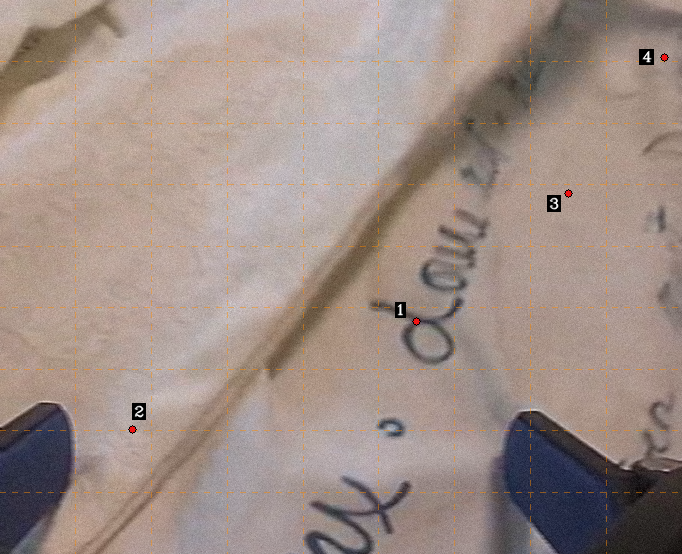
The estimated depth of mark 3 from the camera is 19cm.
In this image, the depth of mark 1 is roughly 16cm.
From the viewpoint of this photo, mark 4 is 25cm away.
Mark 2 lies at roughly 14cm from the camera.
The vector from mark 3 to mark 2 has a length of 12cm.
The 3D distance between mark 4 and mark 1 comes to 16cm.
